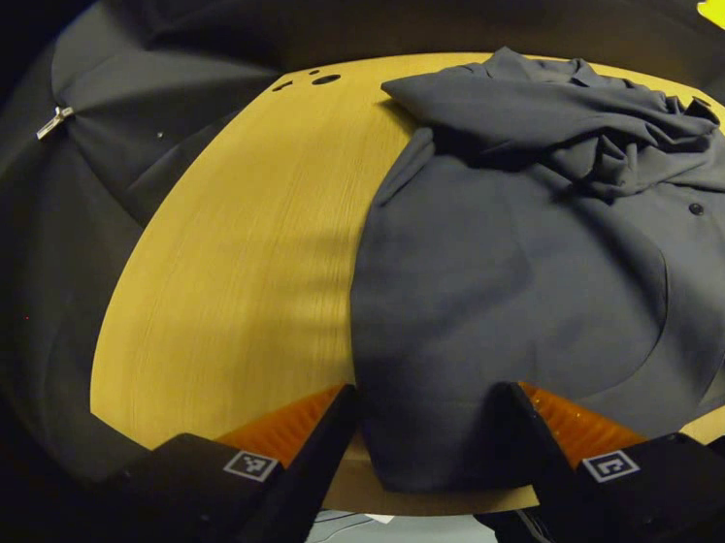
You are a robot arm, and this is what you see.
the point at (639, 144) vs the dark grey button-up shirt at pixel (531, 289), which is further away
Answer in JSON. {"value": "point at (639, 144)"}
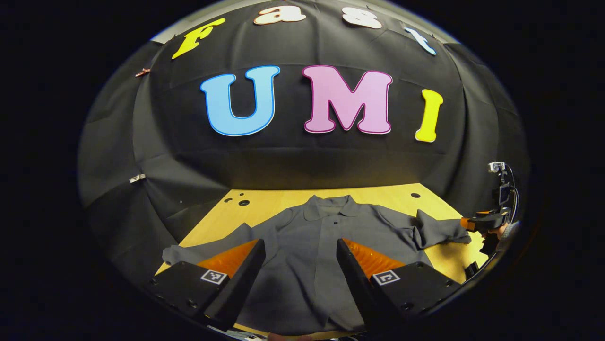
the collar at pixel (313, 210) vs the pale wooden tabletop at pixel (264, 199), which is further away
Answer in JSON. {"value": "pale wooden tabletop"}
